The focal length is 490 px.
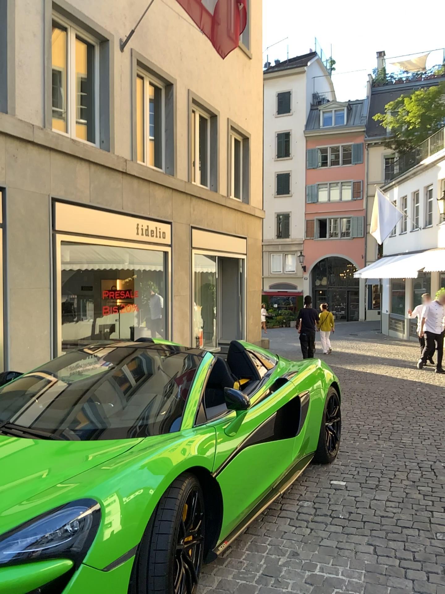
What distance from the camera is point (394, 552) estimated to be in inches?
109

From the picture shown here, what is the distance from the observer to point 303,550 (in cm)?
281

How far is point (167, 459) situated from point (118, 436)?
328 millimetres

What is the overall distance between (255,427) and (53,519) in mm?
1475

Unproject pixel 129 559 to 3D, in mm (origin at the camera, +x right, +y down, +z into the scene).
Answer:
(-348, 1018, 1873)

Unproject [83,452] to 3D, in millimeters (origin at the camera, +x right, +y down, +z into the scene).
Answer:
(-608, 712, 2174)

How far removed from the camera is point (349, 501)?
3518mm

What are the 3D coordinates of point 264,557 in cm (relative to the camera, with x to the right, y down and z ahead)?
(24, 148, 274)

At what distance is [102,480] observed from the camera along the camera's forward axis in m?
1.96

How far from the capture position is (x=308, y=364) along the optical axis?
4.27 meters

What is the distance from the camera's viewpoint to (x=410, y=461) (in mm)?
4441

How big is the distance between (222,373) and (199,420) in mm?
343

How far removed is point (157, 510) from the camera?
2.05 meters

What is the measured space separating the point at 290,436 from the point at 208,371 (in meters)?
1.07

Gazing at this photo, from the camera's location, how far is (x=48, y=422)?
2484 mm

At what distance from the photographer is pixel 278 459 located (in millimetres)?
3287
